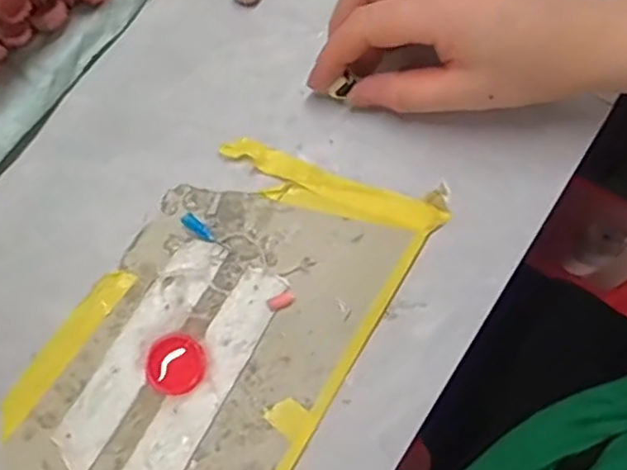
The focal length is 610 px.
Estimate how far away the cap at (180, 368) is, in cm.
28.4
